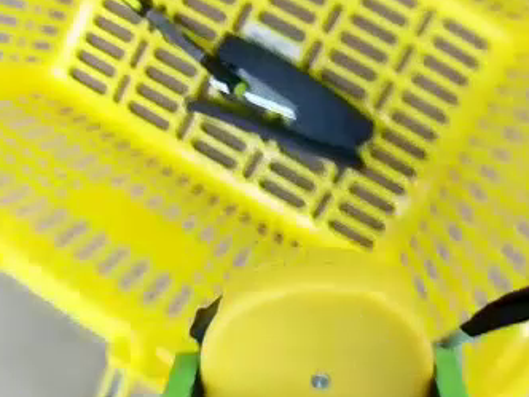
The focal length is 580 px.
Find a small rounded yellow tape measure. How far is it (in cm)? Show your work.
Pixel: (317, 353)
Edge pixels: (201, 353), (431, 353)
Size in the image = 431 − 201 = 230 px
Real size ≈ 5.1 cm
Distance = focal length × real size / size in the image = 580 × 5.1 / 230 = 12.9 cm
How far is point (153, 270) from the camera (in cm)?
26.4
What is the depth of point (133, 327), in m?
0.221
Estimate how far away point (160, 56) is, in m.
0.384
